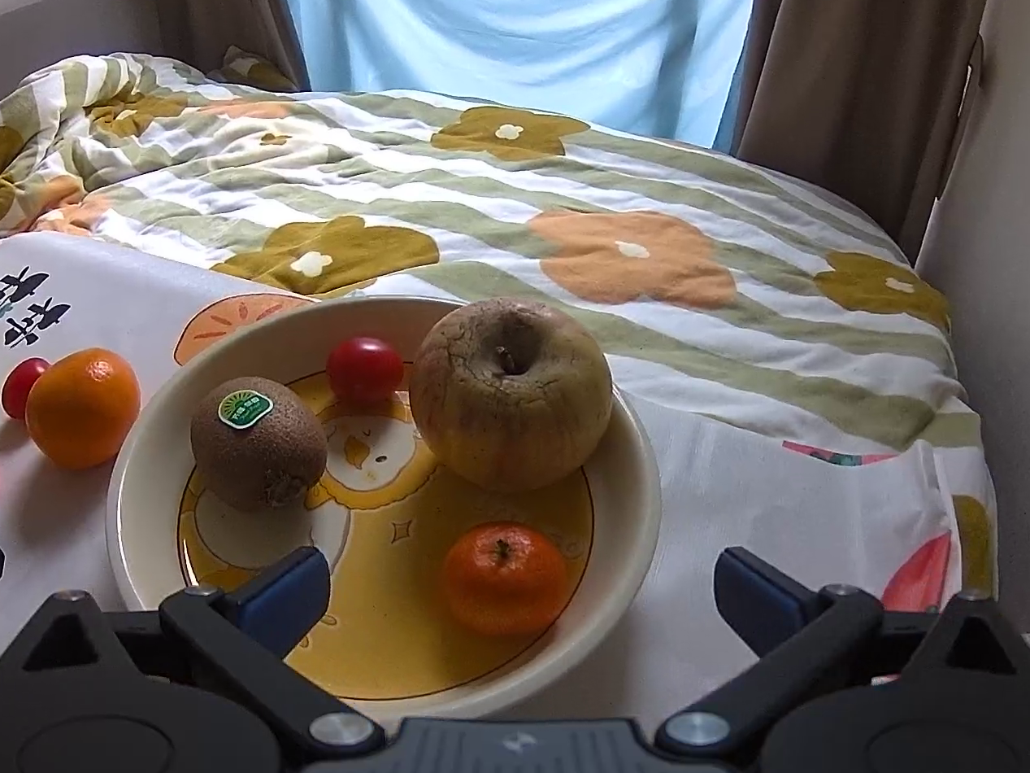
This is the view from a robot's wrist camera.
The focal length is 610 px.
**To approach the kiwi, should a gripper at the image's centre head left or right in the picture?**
left

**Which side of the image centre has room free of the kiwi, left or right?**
right

